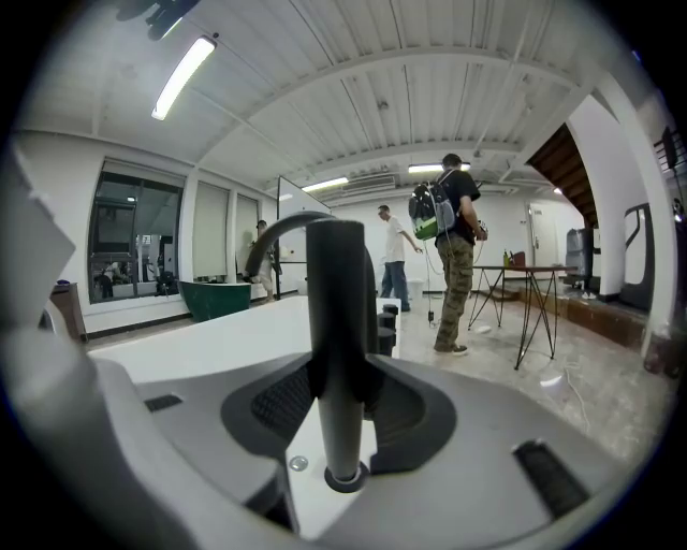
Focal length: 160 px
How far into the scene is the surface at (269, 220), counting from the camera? 166.1 in
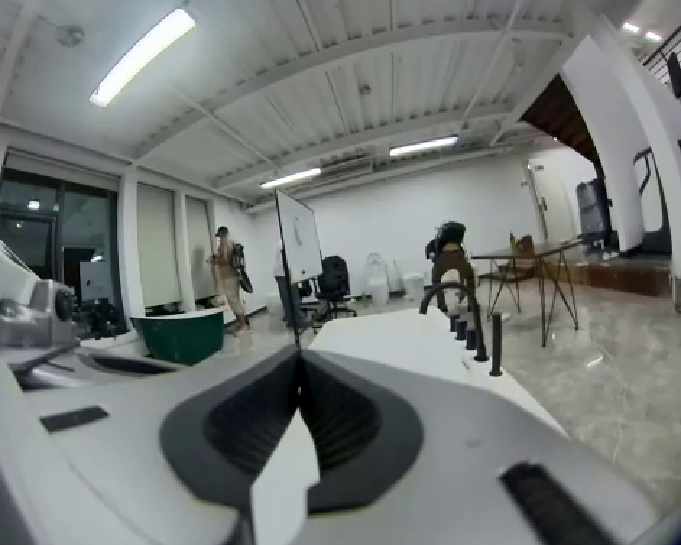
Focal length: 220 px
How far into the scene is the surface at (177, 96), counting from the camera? 56.5 in
